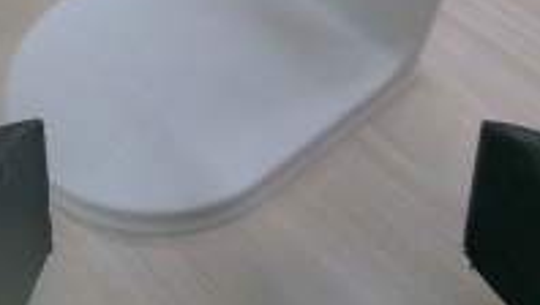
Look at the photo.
Camera-to-surface at (535, 118) range?
A) 97.1 cm
B) 44.2 cm
C) 20.1 cm
D) 213.3 cm
-> C) 20.1 cm
Camera-to-surface at (140, 211) range?
A) 9.3 cm
B) 28.7 cm
C) 16.4 cm
-> C) 16.4 cm
Camera-to-surface at (516, 104) range?
A) 10.7 cm
B) 20.4 cm
-> B) 20.4 cm
Camera-to-surface at (440, 58) range?
A) 21.3 cm
B) 38.9 cm
C) 130.0 cm
D) 71.1 cm
-> A) 21.3 cm
Camera-to-surface at (230, 298) range?
A) 16.2 cm
B) 33.4 cm
-> A) 16.2 cm
